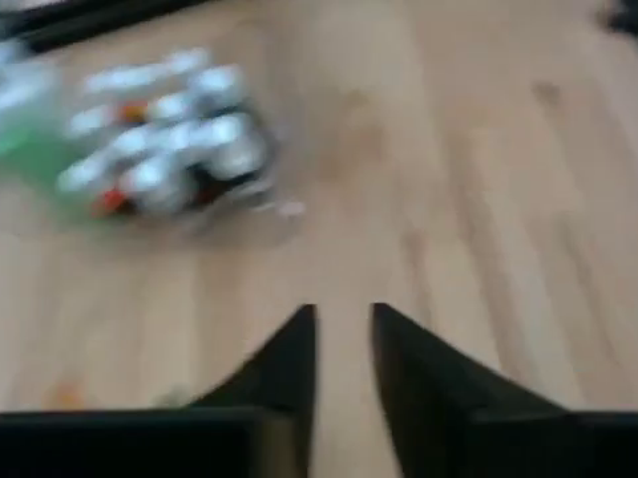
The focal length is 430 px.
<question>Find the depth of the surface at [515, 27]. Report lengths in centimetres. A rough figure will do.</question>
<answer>I'd say 43 centimetres.</answer>
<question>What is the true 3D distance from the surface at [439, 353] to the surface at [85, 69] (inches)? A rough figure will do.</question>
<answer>Estimated: 25 inches.</answer>
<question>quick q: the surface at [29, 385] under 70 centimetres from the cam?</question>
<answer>Yes</answer>
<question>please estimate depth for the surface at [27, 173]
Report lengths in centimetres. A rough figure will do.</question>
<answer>32 centimetres from the camera.</answer>
